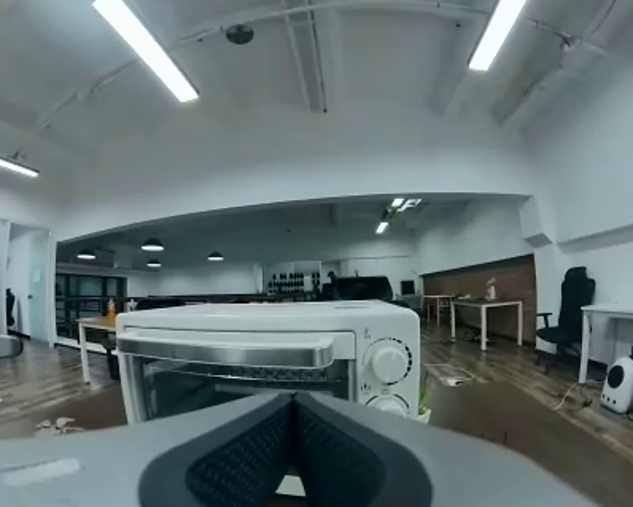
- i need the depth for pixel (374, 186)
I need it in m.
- 2.77 metres.
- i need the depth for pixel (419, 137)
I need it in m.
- 2.80 metres.
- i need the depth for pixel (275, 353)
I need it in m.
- 0.23 metres.
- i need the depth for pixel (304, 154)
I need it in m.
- 2.89 metres.
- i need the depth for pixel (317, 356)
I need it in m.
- 0.23 metres.
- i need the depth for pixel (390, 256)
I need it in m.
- 4.95 metres.
